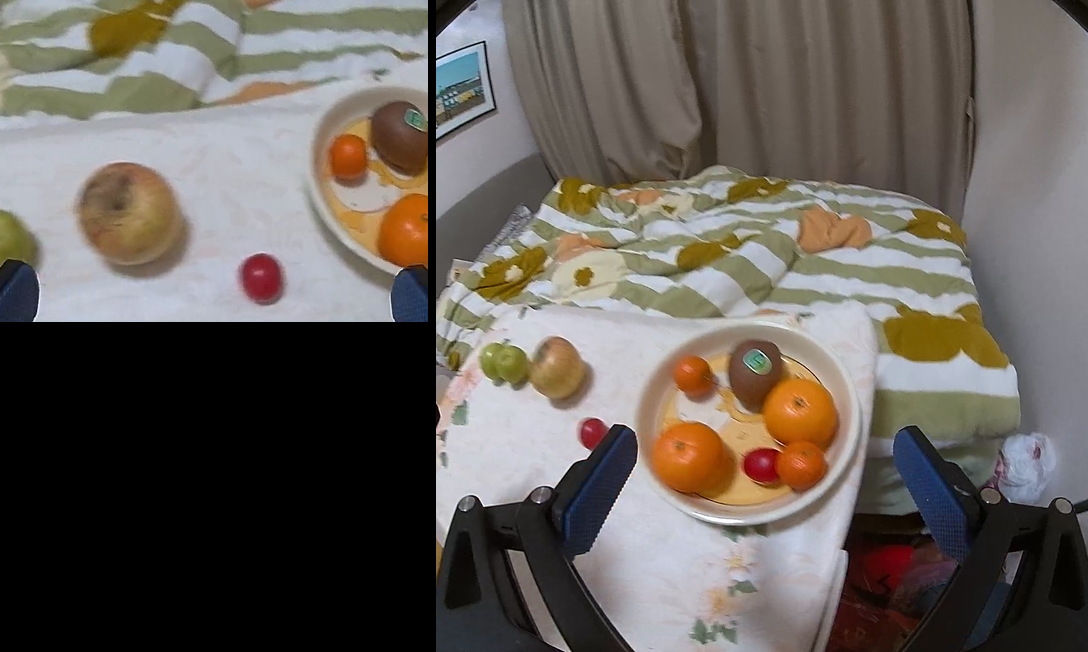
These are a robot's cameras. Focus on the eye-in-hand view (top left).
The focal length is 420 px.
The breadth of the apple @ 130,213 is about 6.8 centimetres.
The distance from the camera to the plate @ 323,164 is 34.3 centimetres.
